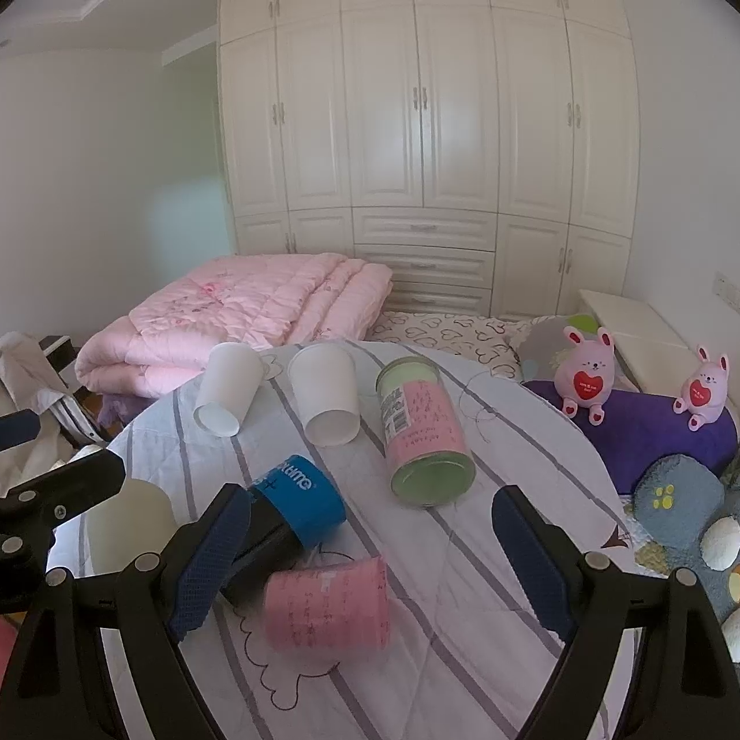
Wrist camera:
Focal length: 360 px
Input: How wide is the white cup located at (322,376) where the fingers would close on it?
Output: 6 centimeters
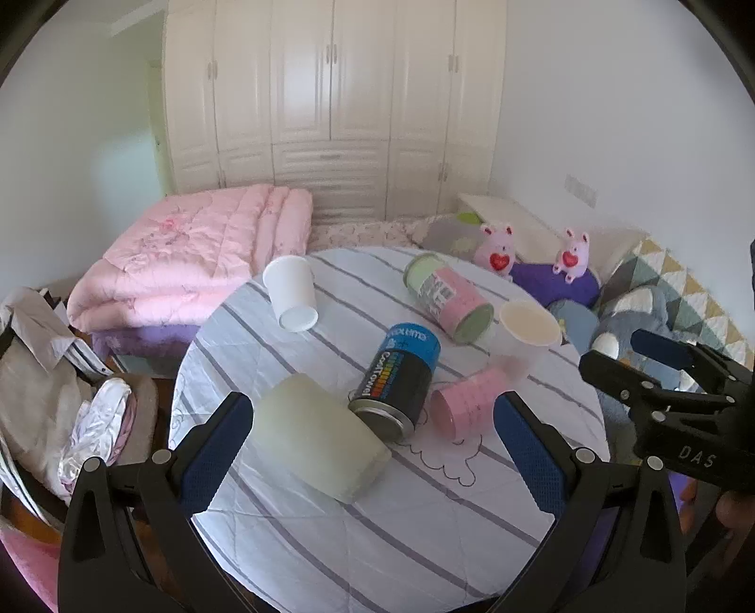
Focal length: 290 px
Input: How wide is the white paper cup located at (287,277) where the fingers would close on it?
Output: 6 centimeters
